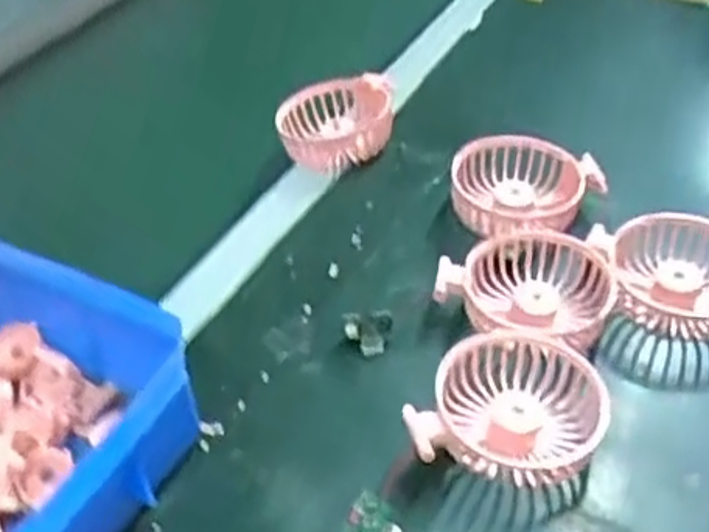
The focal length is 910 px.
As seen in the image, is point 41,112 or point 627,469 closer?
point 627,469

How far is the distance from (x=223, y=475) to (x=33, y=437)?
10.2 cm

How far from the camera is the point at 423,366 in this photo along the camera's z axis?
0.54 metres

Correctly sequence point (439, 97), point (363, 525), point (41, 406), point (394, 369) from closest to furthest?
point (363, 525) → point (41, 406) → point (394, 369) → point (439, 97)

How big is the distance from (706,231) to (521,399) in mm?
175

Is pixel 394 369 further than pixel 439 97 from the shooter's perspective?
No

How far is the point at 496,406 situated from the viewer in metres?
0.49

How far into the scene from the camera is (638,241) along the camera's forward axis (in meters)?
0.58

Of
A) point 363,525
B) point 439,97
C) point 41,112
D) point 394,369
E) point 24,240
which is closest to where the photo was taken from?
point 363,525

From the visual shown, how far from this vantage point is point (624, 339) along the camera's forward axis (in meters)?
0.57

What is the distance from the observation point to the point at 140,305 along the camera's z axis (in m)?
0.49

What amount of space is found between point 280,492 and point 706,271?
30.8 centimetres

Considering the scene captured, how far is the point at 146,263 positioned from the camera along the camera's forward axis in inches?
77.19

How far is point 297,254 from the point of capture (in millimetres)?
618

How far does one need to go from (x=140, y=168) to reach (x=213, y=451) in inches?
50.91

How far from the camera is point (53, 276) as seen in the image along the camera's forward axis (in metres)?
0.52

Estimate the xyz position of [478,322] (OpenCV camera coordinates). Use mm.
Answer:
(75, 34, 553)

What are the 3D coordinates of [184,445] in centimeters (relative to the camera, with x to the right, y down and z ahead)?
(-8.9, 9.4, 47.6)

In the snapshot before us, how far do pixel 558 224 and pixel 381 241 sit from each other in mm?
118

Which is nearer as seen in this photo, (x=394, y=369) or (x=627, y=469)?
(x=627, y=469)

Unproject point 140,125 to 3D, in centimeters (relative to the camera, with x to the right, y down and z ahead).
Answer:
(-38.2, -25.2, 162.2)

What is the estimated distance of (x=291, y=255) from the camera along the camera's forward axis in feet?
2.03

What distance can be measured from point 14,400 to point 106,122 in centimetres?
121.4
